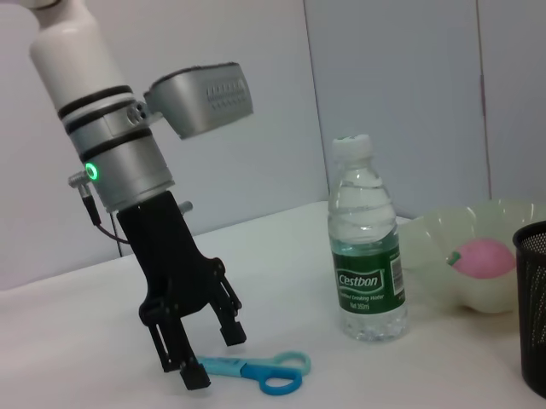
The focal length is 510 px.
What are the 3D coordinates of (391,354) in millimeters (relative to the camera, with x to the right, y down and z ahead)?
(92, 123, 426)

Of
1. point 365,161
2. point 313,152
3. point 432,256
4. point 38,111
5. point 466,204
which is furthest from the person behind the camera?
point 313,152

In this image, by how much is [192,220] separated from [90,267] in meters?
0.18

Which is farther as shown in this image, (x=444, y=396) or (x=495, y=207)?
(x=495, y=207)

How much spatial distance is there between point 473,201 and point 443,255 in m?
0.13

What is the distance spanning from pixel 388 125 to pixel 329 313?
363 mm

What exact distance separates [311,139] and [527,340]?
0.66 metres

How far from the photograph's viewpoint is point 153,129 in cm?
83.4

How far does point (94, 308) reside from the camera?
2.094ft

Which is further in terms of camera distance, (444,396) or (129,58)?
(129,58)

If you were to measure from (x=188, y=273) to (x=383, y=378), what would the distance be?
16.8 cm

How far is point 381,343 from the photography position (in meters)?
0.45

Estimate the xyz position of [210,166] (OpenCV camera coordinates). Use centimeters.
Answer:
(-11.8, -6.7, 88.7)

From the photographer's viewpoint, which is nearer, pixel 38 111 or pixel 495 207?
pixel 495 207

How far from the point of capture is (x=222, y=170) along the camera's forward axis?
2.944 ft

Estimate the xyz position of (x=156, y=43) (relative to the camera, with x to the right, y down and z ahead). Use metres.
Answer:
(-0.191, -0.253, 0.812)

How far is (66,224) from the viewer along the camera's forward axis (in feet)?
2.65

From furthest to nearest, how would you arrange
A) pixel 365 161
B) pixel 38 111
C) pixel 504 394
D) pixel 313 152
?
pixel 313 152 → pixel 38 111 → pixel 365 161 → pixel 504 394

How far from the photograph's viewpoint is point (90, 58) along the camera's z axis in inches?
14.19

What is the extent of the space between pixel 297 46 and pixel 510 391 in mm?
704

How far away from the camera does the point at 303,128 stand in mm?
952

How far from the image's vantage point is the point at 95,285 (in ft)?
2.38

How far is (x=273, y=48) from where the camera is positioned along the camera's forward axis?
89.8 cm
